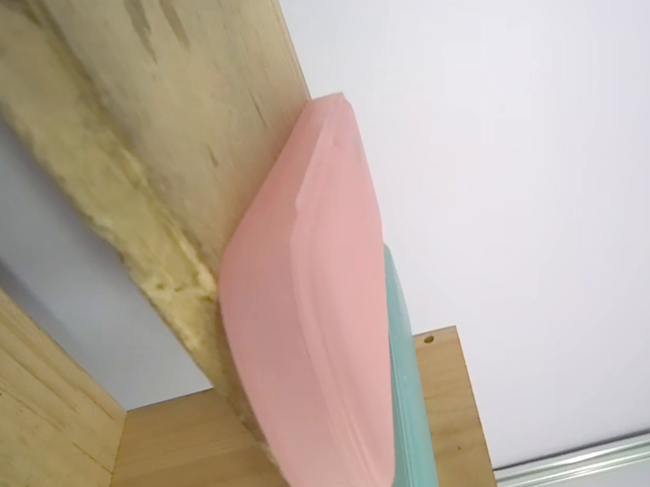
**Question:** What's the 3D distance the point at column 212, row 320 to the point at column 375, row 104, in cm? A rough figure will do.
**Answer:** ~35 cm

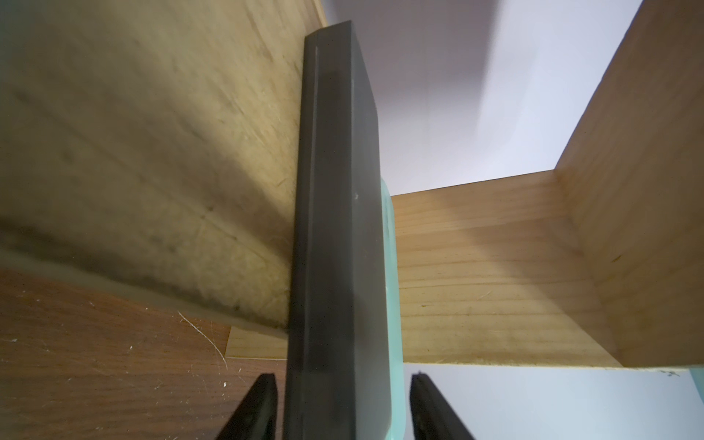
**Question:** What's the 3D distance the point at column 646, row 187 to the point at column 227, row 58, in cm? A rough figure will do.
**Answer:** ~26 cm

